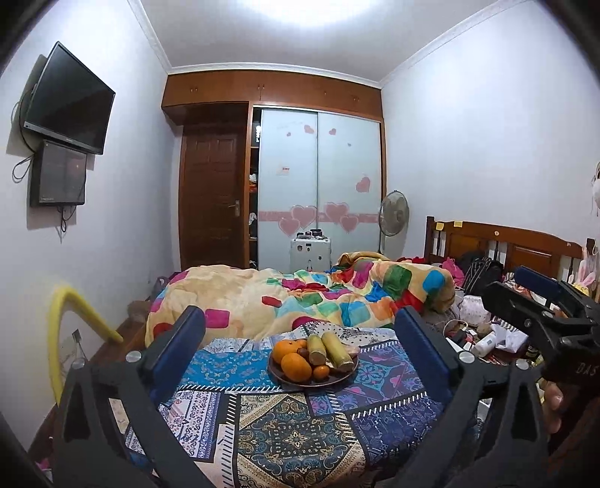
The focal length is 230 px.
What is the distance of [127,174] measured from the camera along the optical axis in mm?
1424

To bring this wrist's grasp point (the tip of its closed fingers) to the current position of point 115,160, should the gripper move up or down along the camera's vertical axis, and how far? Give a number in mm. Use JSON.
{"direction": "up", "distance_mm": 635}

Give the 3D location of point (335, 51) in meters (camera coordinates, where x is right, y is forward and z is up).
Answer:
(0.349, 1.713, 1.912)

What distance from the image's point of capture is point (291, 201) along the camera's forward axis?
7.585 ft

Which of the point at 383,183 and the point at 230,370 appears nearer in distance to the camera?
the point at 230,370

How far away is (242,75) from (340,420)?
277.6 centimetres

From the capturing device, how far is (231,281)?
39.74 inches

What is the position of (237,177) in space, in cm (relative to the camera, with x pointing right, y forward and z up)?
(-77.5, 270.4, 79.9)

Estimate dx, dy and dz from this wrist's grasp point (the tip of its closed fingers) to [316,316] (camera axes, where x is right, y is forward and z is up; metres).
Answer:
(0.055, 0.648, -0.225)

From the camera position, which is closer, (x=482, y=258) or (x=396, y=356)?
(x=396, y=356)

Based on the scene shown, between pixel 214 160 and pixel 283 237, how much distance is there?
4.464 ft

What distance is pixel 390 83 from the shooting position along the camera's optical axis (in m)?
2.074

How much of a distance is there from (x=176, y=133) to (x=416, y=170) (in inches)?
112.77

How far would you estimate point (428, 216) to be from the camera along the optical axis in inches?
68.88

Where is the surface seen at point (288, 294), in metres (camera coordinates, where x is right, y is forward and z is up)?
(-0.057, 1.033, -0.236)

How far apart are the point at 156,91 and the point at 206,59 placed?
63.7 cm

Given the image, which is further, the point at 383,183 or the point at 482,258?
the point at 383,183

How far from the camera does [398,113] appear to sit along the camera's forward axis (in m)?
2.055

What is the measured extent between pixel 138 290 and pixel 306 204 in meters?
1.837

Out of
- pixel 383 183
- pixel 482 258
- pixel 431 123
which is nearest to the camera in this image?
pixel 482 258

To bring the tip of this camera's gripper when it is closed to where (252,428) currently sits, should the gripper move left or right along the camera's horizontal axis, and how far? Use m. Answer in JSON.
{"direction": "left", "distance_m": 0.075}

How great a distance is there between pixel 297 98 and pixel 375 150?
105.6cm

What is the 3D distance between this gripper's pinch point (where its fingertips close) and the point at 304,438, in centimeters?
28.5

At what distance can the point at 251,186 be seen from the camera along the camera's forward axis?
7.443 ft

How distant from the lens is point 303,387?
1.251 feet

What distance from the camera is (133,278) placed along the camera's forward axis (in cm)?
156.0

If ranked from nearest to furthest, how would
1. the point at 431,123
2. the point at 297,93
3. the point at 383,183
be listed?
the point at 431,123 < the point at 297,93 < the point at 383,183
